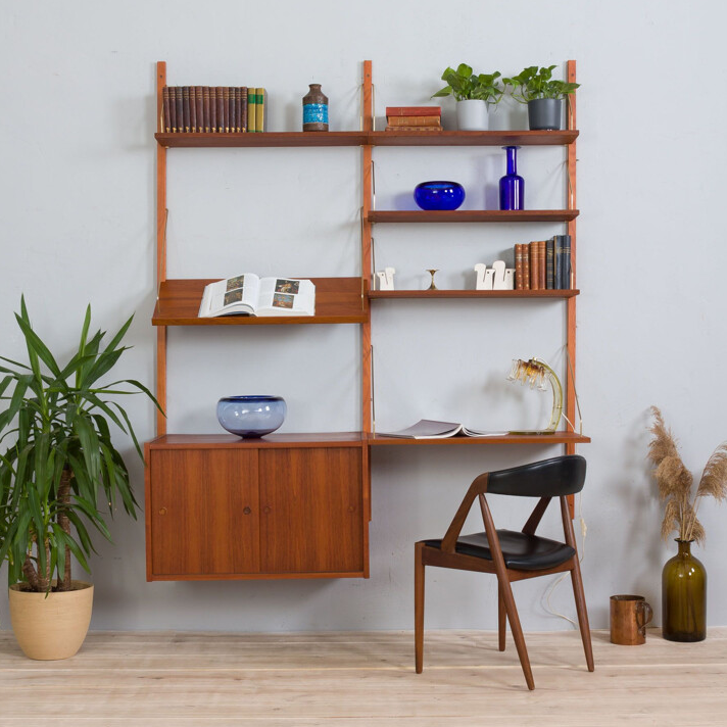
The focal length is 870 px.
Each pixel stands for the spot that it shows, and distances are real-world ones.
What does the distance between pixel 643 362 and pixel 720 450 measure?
49 cm

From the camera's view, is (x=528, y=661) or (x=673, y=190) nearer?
(x=528, y=661)

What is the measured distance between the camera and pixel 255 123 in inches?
140

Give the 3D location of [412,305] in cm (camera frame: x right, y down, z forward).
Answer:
(21, -24, 369)

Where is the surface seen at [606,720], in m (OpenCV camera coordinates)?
(0.74, 1.10, 2.67)

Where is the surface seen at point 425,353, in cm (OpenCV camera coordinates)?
(26, -4, 369)

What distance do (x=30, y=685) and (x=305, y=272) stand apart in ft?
6.20

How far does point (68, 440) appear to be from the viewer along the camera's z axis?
3.25 meters

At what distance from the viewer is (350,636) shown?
11.7 ft

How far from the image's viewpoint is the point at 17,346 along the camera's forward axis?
12.1ft

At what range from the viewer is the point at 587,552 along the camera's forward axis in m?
3.71

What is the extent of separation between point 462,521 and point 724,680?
1.07 metres

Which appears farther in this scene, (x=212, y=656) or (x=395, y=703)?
(x=212, y=656)

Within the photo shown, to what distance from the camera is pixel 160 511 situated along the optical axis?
3.29 meters

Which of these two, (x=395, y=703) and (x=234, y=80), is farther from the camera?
(x=234, y=80)

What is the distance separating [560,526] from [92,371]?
6.66 feet

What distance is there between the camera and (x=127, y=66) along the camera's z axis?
367 centimetres

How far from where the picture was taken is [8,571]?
3354 millimetres

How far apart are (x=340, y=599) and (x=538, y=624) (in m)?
0.84

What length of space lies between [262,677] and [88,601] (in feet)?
2.55

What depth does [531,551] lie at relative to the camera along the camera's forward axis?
9.90 feet
